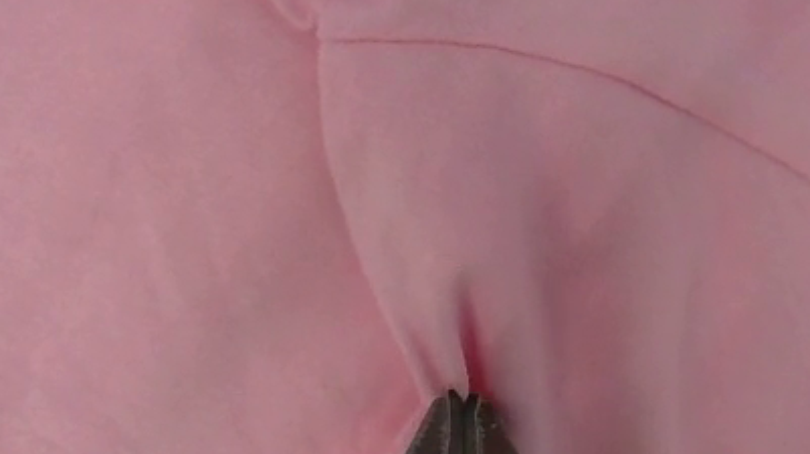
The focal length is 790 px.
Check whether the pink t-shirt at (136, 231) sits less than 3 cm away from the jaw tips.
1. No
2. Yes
1. No
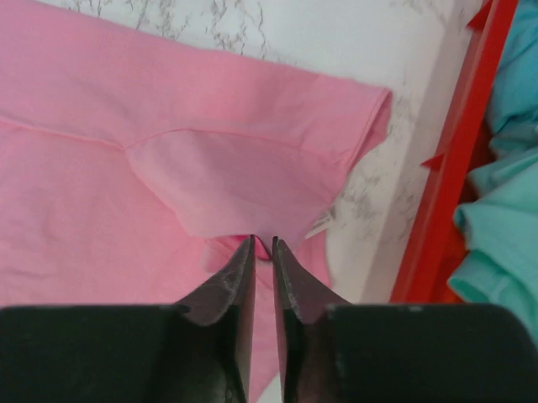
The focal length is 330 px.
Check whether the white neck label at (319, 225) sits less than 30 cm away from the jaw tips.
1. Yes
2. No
1. Yes
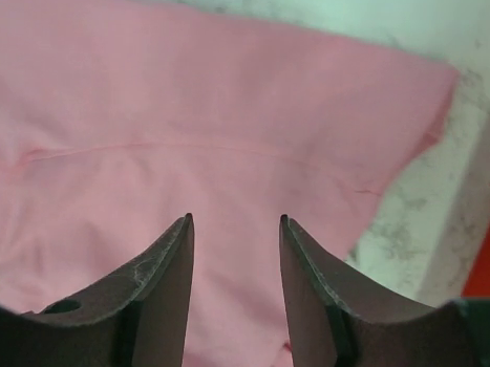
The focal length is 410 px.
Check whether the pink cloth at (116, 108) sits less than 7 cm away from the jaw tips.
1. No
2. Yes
1. No
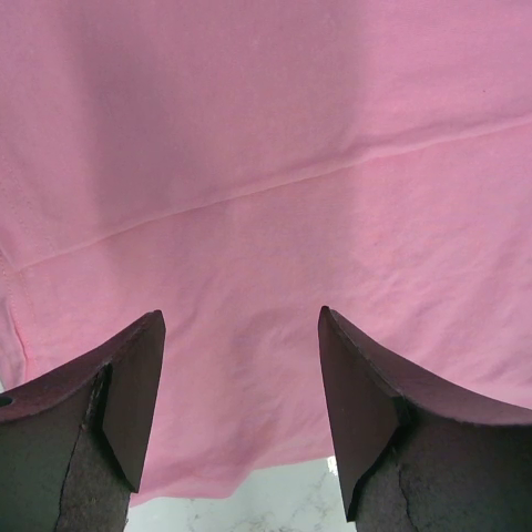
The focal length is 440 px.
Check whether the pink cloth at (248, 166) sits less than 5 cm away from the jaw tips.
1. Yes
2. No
2. No
